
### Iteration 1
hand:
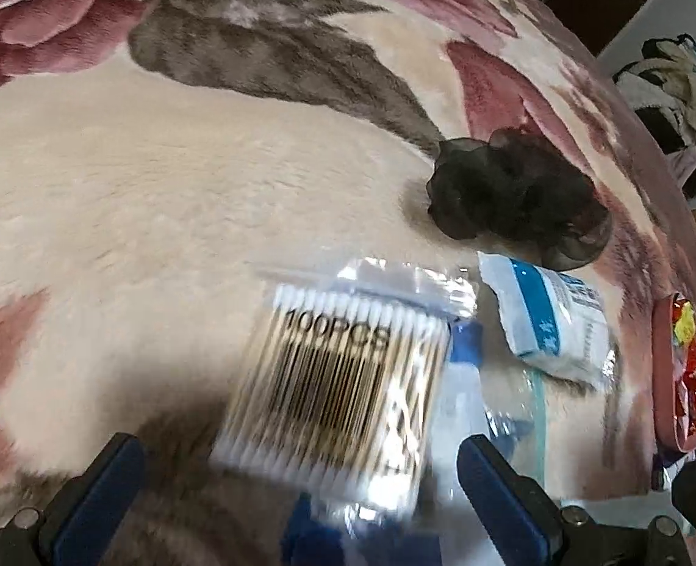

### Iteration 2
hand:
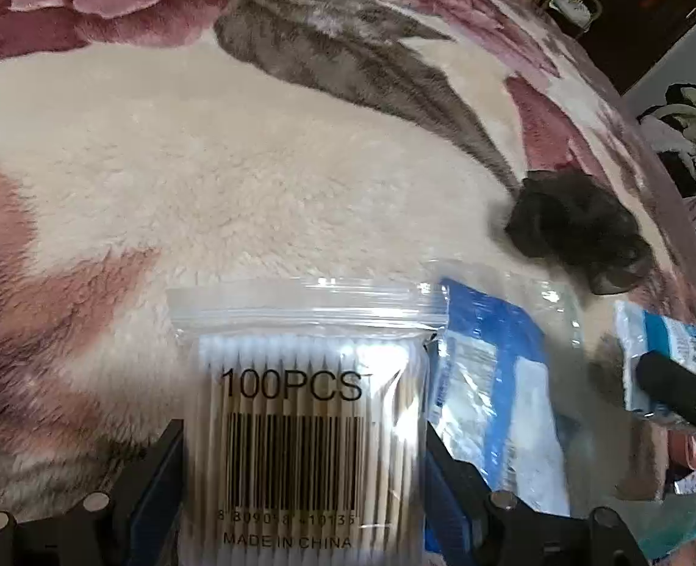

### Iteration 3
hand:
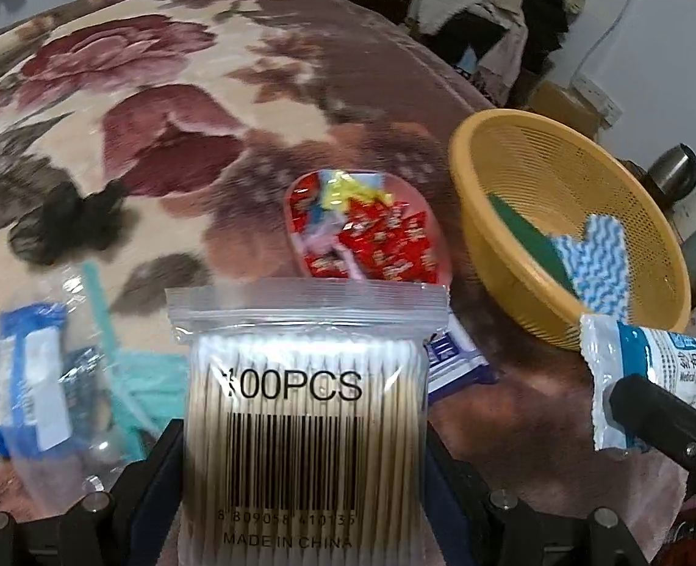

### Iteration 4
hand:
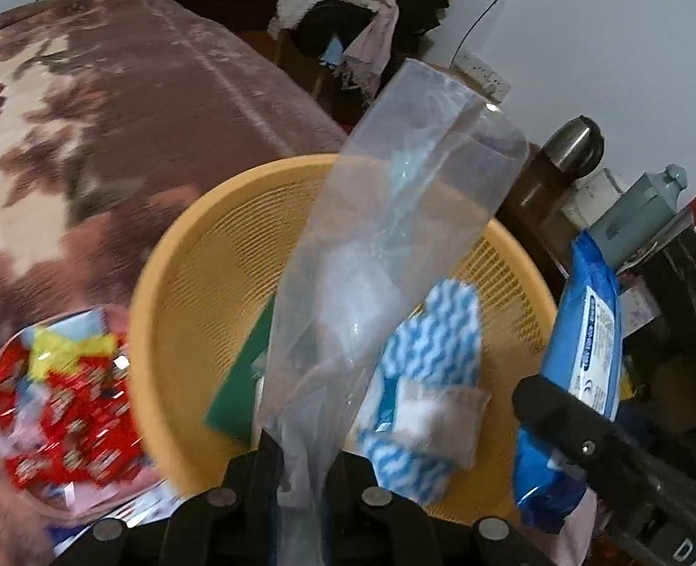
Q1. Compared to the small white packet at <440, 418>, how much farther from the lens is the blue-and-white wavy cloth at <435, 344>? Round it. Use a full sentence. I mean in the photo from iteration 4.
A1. Relative to the camera, the blue-and-white wavy cloth at <435, 344> is deeper than the small white packet at <440, 418> by 7 centimetres.

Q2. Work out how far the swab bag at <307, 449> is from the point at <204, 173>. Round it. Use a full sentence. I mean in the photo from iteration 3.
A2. The vector from the swab bag at <307, 449> to the point at <204, 173> has a length of 32 centimetres.

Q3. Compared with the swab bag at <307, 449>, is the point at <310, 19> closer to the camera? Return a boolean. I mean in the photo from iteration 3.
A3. False

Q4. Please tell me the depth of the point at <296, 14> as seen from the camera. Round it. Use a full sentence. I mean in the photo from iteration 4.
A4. The camera is separated from the point at <296, 14> by 111 centimetres.

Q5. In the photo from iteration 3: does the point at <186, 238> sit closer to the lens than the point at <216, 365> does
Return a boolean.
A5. False

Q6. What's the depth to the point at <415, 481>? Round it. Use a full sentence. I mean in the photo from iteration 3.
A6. The point at <415, 481> is at a depth of 9 centimetres.

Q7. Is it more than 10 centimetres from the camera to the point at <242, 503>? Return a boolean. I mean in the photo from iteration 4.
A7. False

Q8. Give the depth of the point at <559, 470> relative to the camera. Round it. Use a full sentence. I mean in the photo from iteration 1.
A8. From where the picture was taken, the point at <559, 470> is about 16 centimetres away.

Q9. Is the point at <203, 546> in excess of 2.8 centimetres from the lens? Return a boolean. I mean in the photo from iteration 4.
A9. True

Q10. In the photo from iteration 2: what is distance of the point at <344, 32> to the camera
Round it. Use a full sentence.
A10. The point at <344, 32> appears at a camera distance of 28 centimetres.

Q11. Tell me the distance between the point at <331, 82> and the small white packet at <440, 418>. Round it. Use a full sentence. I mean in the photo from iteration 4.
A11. The point at <331, 82> and the small white packet at <440, 418> sit about 140 centimetres from each other.

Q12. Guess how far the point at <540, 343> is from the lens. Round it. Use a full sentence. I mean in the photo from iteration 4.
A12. Judging by eye, the point at <540, 343> is 24 centimetres from the camera.

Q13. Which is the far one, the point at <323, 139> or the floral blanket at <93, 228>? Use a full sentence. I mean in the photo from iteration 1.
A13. Of the two, the point at <323, 139> and the floral blanket at <93, 228>, the farther is the point at <323, 139>.

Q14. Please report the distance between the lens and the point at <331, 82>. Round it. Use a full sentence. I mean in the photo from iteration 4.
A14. From the lens, the point at <331, 82> is about 132 centimetres away.

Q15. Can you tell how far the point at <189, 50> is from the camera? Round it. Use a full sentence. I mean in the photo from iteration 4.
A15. Along the camera's viewing axis, the point at <189, 50> is 51 centimetres out.

